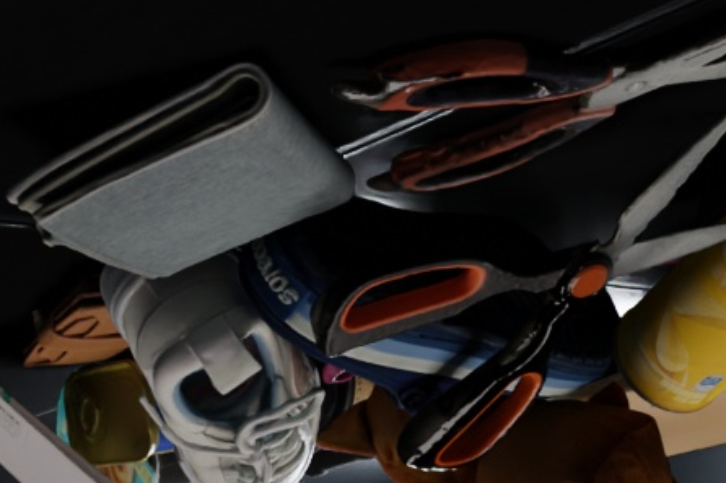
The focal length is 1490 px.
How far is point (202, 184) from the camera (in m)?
0.550
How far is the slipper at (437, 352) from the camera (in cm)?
74.2
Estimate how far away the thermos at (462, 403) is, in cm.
103.2
